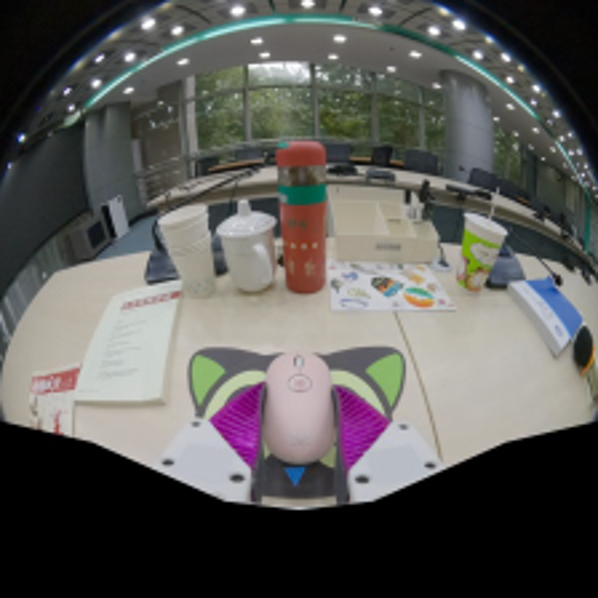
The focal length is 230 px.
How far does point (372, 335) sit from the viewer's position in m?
0.291

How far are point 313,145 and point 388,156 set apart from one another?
2.702m

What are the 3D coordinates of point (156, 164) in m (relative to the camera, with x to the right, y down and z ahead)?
(-3.119, -2.918, 3.710)

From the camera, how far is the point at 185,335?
0.989ft

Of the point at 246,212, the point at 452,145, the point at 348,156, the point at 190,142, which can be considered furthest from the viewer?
the point at 190,142

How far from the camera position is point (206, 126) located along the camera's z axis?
11.732ft

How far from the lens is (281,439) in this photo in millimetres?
118

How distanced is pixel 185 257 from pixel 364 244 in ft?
1.015

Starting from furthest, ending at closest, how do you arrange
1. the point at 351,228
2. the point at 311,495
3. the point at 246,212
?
the point at 351,228 > the point at 246,212 > the point at 311,495

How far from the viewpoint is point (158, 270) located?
41.5 centimetres

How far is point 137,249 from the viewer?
8.187 ft

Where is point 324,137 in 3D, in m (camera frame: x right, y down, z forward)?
(0.521, -3.356, 4.020)

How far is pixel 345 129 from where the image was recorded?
390.7 cm

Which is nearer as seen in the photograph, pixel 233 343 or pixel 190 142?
pixel 233 343

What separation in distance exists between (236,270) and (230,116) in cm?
502.0

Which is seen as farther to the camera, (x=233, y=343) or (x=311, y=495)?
(x=233, y=343)

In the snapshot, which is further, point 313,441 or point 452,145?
point 452,145

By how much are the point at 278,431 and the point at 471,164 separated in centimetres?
430.1

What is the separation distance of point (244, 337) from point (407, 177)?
1744 mm

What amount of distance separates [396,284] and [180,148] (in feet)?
17.132

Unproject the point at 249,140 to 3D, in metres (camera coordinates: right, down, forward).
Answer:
(-1.022, -3.245, 3.916)

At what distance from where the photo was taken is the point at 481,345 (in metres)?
0.254

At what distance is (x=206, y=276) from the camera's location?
35.6 cm
